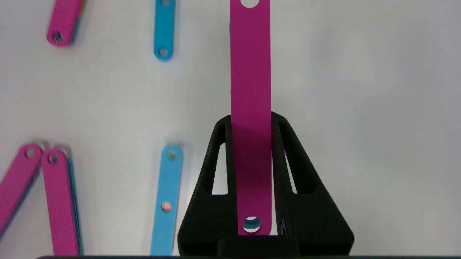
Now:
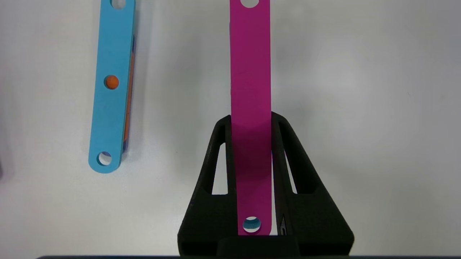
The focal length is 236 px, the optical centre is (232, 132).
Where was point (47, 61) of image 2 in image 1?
[122, 191]
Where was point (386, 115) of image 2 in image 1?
[356, 217]
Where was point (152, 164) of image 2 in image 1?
out of view
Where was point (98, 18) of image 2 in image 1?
[156, 161]
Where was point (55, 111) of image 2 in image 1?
[125, 224]
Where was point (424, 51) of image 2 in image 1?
[380, 171]
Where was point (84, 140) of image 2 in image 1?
[143, 244]
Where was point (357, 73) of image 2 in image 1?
[333, 188]
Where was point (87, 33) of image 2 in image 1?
[149, 171]
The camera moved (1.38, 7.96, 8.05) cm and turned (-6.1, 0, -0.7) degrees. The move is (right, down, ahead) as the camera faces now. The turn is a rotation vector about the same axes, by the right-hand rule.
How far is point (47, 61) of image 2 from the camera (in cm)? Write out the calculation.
Match in image 1: (122, 191)
Lens distortion: small
Corrected for the turn = (122, 191) rotated by (6.1, 0, 0.7) degrees = (124, 164)
Parallax in y = 164 - 61 = 103 px
Pixels from centre = 164 - 132 = 32 px
Depth = (focal length * move down - pixels from centre * move ahead) / parallax = (236 * 7.96 - 32 * 8.05) / 103 = (1878.56 - 257.6) / 103 = 1620.96 / 103 = 15.7 cm
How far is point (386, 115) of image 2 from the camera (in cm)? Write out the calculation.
Match in image 1: (356, 217)
Lens distortion: small
Corrected for the turn = (356, 217) rotated by (6.1, 0, 0.7) degrees = (351, 191)
Parallax in y = 191 - 115 = 76 px
Pixels from centre = 191 - 132 = 59 px
Depth = (focal length * move down - pixels from centre * move ahead) / parallax = (236 * 7.96 - 59 * 8.05) / 76 = (1878.56 - 474.95) / 76 = 1403.61 / 76 = 18.5 cm
